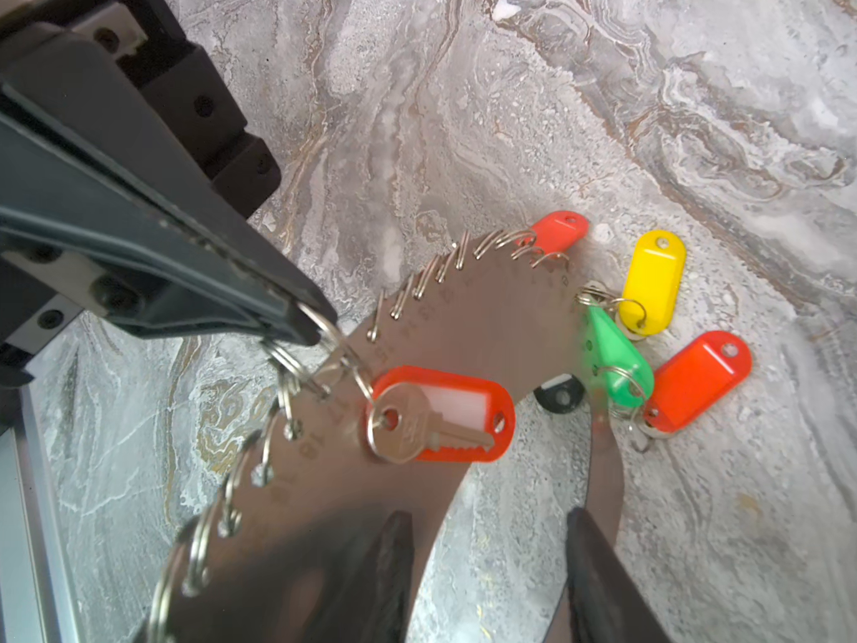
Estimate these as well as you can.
Prompt: Suppose the green tag at (615, 356) was accidentally set down in the silver key at (427, 434)'s spot. To return it, should it go left or right in this view?
a. right
b. left
Response: a

Prompt: If a function returns true when its first argument is farther from the camera, does `check(the red-framed tag at (467, 401), the yellow tag at (654, 281))` return true?
a. no
b. yes
Response: a

Prompt: If a ripple spread out evenly in all directions from the camera, which object would it pass second, the silver key at (427, 434) or the green tag at (615, 356)?
a. the green tag
b. the silver key
Response: a

Prompt: Would a right-to-left scan of this photo reach the orange tag at (699, 379) before the red tag at (557, 231)?
a. no
b. yes
Response: b

Prompt: Explaining to a person looking back at the camera: is the green tag at (615, 356) on their right or left relative to the silver key at (427, 434)?
a. right
b. left
Response: b

Prompt: With the origin at the orange tag at (699, 379) and x increasing to the left in the image, is the red tag at (557, 231)'s x coordinate positive or negative?
a. negative
b. positive
Response: b

